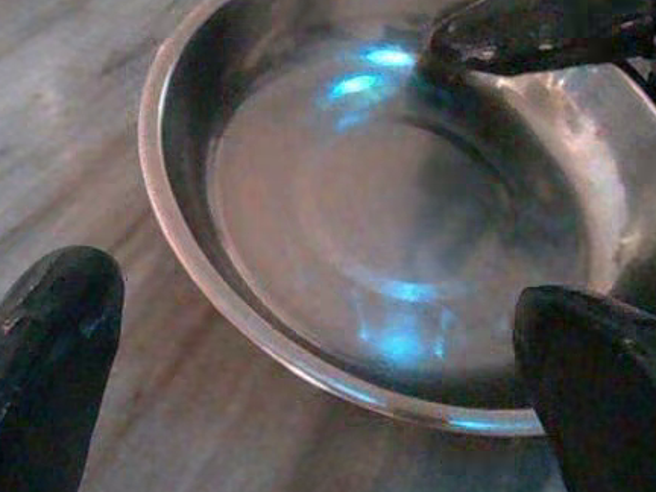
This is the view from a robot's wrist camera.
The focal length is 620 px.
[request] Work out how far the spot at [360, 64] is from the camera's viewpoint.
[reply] around 21.8 centimeters
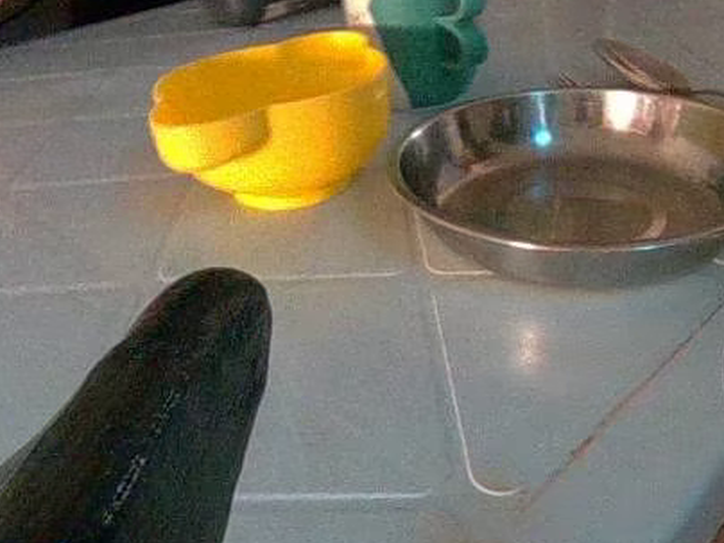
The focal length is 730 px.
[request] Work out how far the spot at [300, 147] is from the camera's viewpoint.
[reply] around 32.0 centimeters
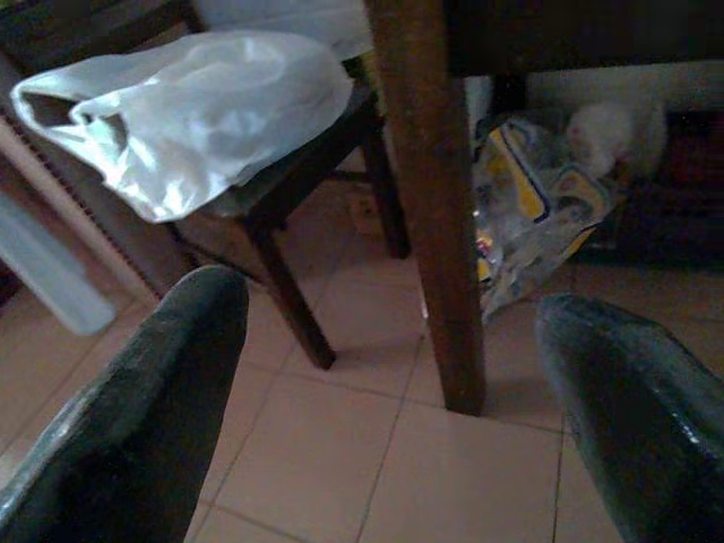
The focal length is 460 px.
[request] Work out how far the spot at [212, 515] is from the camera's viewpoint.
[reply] around 80.2 centimeters
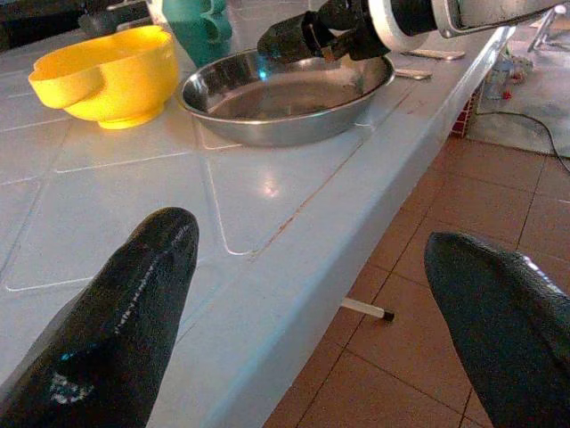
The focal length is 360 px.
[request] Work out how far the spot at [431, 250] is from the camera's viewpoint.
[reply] around 10.2 centimeters
